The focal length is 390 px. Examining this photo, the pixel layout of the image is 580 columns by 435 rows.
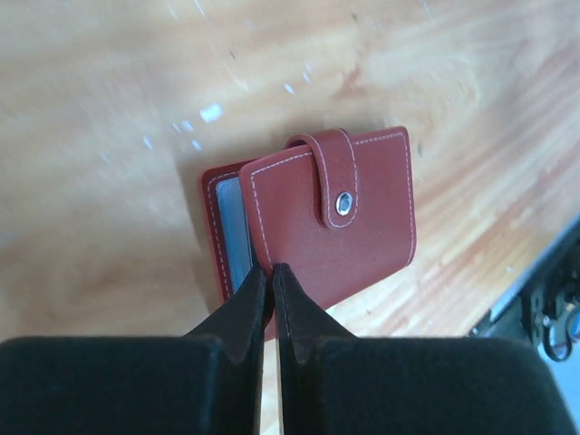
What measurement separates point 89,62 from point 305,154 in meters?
0.077

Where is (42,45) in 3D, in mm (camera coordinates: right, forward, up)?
(-71, 109, 49)

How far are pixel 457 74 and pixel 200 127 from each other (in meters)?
0.173

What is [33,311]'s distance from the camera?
4.58 inches

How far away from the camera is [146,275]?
13.7cm

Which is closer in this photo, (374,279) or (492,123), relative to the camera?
(374,279)

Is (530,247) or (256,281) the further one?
(530,247)

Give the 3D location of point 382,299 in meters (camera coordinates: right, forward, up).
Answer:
(0.053, 0.226, -0.047)

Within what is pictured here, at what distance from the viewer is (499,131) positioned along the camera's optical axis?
0.283 m

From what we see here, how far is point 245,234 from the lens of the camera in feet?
0.466

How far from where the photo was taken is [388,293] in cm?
22.8

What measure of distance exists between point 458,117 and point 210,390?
0.829ft

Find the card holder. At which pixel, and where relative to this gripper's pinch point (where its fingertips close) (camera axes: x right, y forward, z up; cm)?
(337,217), offset (2.5, 0.9, 2.0)

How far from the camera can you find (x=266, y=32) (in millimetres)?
154

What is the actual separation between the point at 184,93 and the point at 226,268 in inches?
2.54

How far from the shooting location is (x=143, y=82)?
12.7 centimetres

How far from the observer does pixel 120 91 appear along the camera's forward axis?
12.3 cm

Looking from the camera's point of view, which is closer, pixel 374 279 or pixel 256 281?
pixel 256 281
